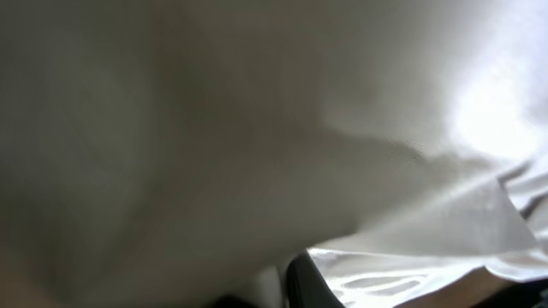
Given the white cloth at column 256, row 128 and the point at column 373, row 167, the farther one from the lens is the point at column 373, row 167.
Straight-line distance, the white cloth at column 256, row 128 to the point at column 373, row 167: 5 centimeters.
The real-world distance between the point at column 65, row 261 and the point at column 104, row 24 is approximately 6 centimeters.
In camera coordinates, the point at column 408, row 156 has a depth of 10 centimeters.
Out of the point at column 323, row 113 and the point at column 104, row 24, closest to the camera is the point at column 104, row 24.
The direct distance between the point at column 323, row 113 and the point at column 57, row 258 works out to 8 centimeters.
The z-distance from the camera to the point at column 57, row 258 is 7 centimeters.
The segment joining the point at column 46, row 288 and the point at column 408, row 156 has a length of 12 centimeters.
